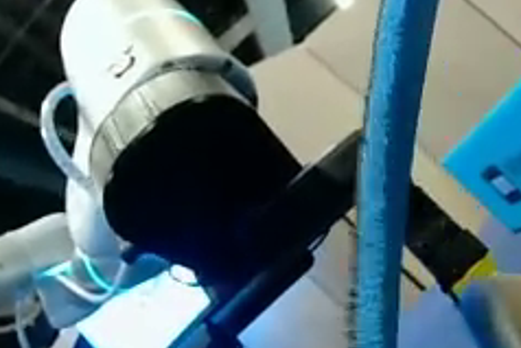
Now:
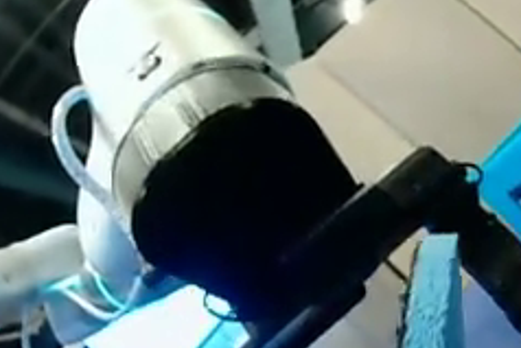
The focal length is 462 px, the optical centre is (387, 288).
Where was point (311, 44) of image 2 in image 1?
[302, 30]
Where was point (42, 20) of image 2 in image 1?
[32, 12]
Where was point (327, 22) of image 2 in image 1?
[318, 8]
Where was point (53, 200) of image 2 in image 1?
[44, 190]
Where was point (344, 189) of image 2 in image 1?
[289, 170]
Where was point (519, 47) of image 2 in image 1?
[507, 31]
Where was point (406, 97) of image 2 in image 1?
hidden
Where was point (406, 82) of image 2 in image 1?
hidden
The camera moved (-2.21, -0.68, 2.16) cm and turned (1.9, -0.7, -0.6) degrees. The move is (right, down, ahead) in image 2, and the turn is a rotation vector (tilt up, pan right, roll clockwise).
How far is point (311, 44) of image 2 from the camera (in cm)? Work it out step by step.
Match in image 1: (302, 30)
Lens distortion: too large to triangulate
Depth: about 524.8 cm
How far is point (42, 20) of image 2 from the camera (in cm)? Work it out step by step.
Match in image 1: (32, 12)
Lens distortion: too large to triangulate
Depth: about 271.6 cm
